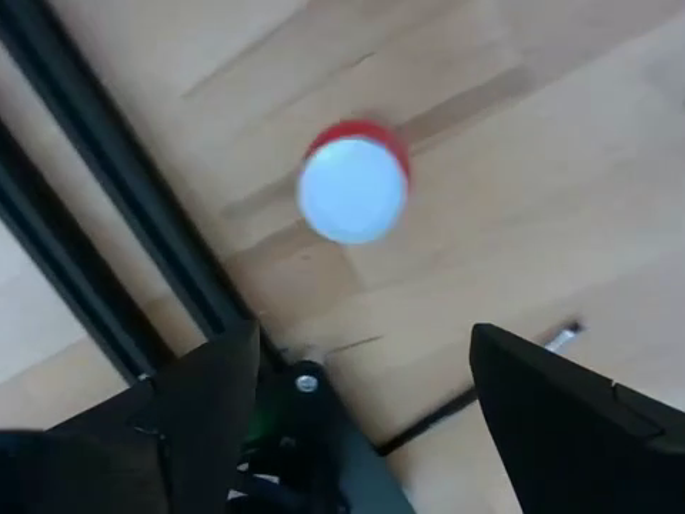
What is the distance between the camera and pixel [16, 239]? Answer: about 0.216 m
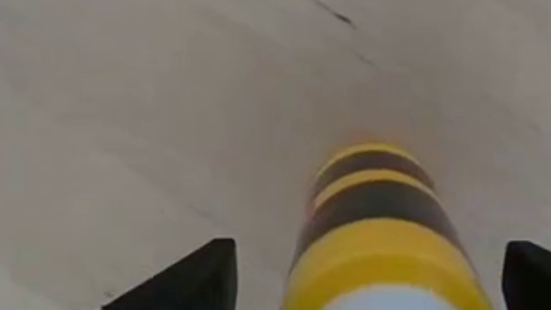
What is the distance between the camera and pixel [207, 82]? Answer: about 0.155 m
